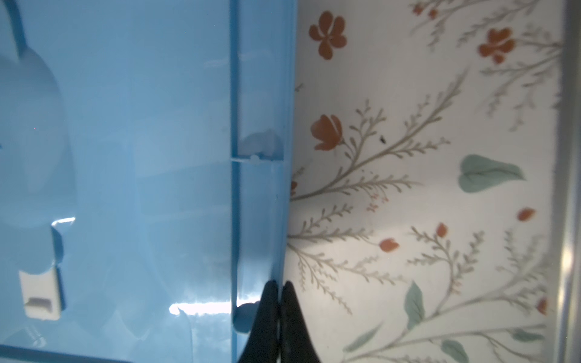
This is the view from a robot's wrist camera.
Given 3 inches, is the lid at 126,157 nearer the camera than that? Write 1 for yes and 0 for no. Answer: 0
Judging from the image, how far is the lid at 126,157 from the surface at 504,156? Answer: roughly 7.0 inches
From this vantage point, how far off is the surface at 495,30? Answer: Estimated at 3.5 inches.
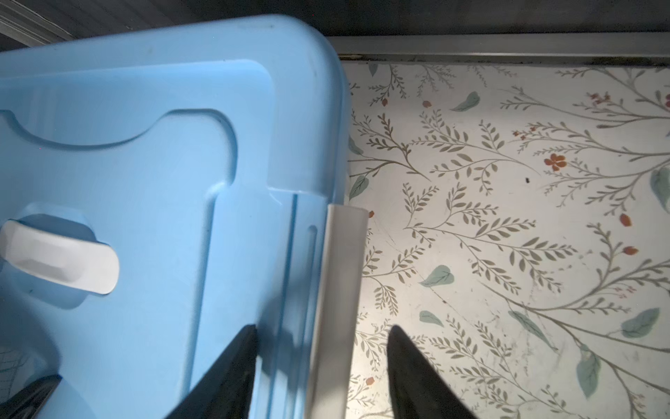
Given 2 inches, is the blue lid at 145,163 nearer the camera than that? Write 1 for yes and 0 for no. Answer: 0
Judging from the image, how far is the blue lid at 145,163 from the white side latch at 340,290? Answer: roughly 4.4 inches
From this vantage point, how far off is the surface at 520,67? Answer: Estimated at 8.8 inches.
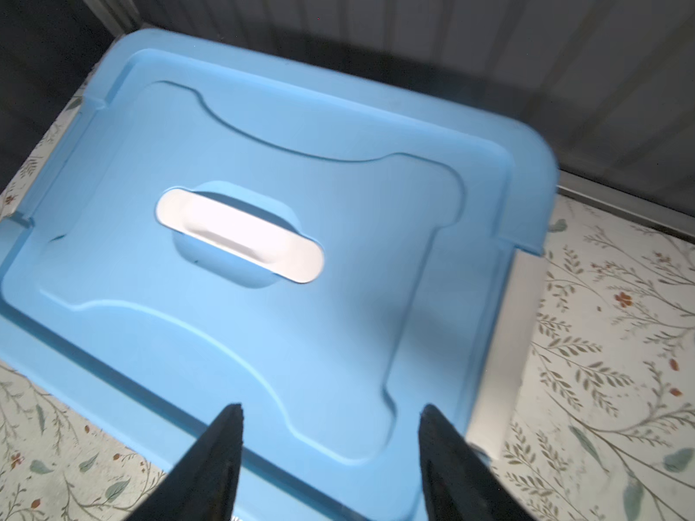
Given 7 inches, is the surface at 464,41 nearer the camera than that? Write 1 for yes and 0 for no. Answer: 0
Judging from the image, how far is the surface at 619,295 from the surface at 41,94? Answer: roughly 32.8 inches
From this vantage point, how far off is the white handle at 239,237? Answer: Estimated at 6.7 inches.
